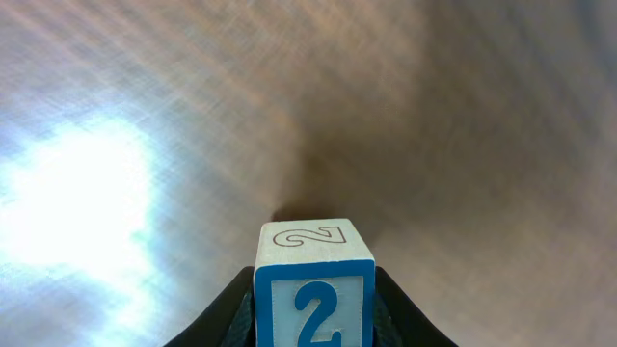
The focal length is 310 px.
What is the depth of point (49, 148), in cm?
9.4
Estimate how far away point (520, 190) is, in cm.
12.0
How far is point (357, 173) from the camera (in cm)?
10.9
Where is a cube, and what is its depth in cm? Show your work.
Location: (313, 280)
Edge pixels: (254, 282), (374, 282)
Size in pixels = 374 − 254 = 120 px
Physical size ≈ 3.0 cm
Depth = focal length × physical size / size in pixels = 310 × 3.0 / 120 = 7.8 cm
